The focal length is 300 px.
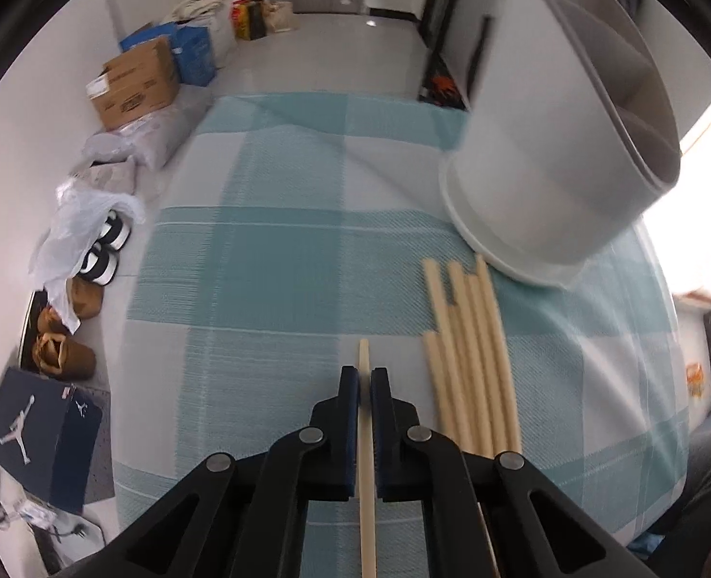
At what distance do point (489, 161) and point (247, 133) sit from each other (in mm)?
162

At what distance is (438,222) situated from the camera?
163 mm

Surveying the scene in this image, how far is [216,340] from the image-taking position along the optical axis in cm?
12.4

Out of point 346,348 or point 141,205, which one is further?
point 141,205

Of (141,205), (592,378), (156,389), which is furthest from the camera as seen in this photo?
(141,205)

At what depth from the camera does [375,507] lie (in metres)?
0.100

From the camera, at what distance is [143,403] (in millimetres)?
106

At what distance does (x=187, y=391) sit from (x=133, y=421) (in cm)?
3.6

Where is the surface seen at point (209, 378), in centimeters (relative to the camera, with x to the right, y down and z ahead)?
(-6.5, 3.9, 11.6)

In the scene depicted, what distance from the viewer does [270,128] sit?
7.30 inches

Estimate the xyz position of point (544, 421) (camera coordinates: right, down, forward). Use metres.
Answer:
(0.098, 0.067, 0.120)

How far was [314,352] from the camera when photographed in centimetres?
12.7

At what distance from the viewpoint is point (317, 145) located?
18.1 centimetres

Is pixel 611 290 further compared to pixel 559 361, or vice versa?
pixel 611 290

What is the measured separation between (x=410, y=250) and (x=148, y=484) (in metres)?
0.178

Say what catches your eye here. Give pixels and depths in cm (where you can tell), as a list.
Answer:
- grey divided utensil holder [555, 169]: 8.5 cm
- shoe box [40, 439]
- single wooden chopstick [366, 482]: 10.3 cm
- teal checked tablecloth [276, 265]: 14.2 cm

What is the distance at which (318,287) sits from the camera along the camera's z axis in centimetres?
14.0

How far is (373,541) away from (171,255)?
171mm
